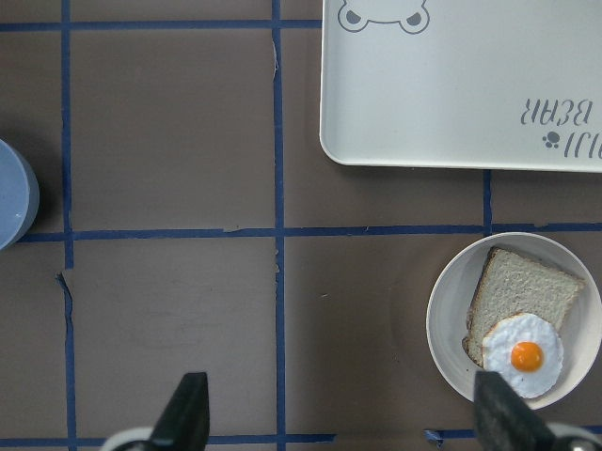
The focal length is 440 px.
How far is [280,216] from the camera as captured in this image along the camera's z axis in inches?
19.64

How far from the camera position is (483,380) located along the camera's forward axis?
0.14 metres

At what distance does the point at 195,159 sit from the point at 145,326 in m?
0.20

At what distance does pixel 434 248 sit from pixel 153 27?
0.41 metres

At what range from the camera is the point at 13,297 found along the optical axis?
0.49 metres

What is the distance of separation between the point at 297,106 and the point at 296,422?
36.4 centimetres

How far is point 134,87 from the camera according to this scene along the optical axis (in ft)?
1.62

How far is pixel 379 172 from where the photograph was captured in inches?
19.69

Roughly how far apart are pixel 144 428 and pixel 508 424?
477mm

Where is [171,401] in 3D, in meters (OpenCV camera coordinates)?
(-0.038, 0.051, 0.125)

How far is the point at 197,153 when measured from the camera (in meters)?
0.50

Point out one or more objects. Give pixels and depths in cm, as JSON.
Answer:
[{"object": "plate", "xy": [447, 320], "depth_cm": 49.6}]

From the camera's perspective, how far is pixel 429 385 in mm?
503

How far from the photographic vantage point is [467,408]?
504 mm

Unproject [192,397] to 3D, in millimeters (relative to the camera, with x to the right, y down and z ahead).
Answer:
(-33, 51, 128)
